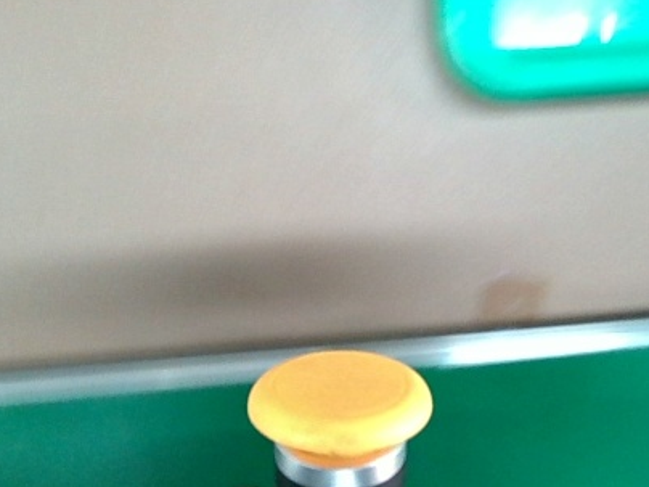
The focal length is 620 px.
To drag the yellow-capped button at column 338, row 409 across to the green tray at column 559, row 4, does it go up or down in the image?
up
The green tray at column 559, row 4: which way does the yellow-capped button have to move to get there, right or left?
right
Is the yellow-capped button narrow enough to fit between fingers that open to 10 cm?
yes
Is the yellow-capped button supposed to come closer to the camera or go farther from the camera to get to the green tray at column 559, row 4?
farther
